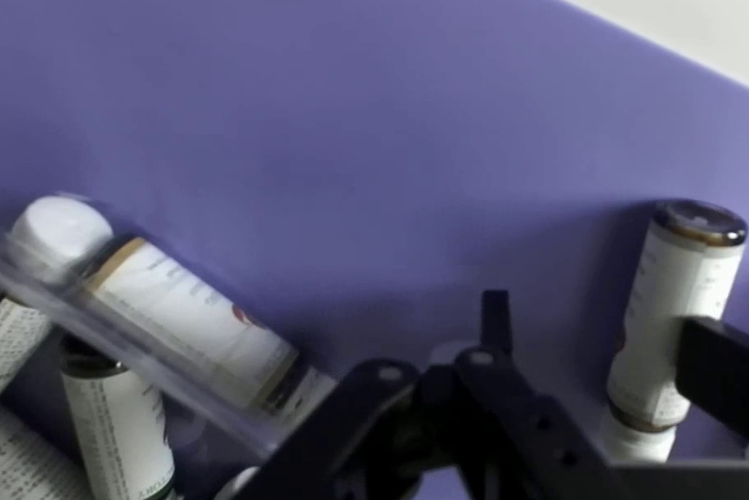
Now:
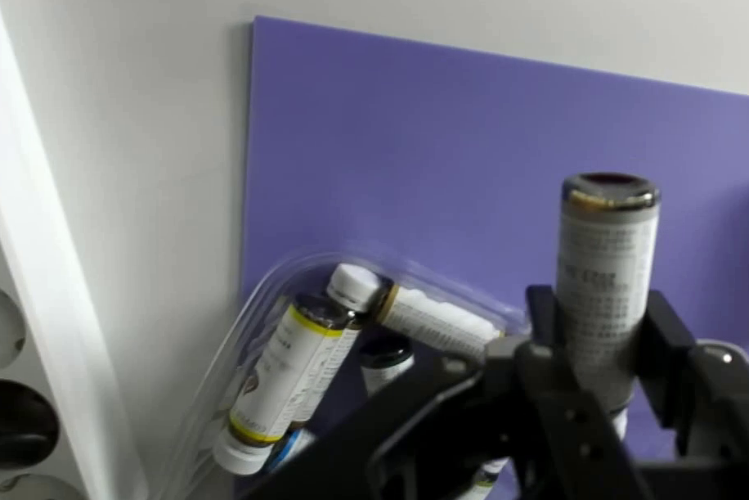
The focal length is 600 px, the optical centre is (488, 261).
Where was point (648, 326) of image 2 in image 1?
on the gripper
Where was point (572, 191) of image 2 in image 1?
moved
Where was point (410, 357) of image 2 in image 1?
[129, 371]
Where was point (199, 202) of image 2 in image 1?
out of view
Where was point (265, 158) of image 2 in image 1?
out of view
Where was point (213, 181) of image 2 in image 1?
out of view
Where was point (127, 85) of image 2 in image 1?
out of view
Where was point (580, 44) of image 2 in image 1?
out of view
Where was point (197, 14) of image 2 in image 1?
out of view
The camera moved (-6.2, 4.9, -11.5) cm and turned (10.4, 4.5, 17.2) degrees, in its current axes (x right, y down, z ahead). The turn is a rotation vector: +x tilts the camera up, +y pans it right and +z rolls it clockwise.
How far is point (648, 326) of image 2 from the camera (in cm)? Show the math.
Match in image 1: it moves with the camera, so can't triangulate
Depth by eye ≈ 15.4 cm
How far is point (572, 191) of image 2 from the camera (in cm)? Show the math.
Match in image 1: it moved, so can't triangulate
Depth by eye ≈ 14.7 cm
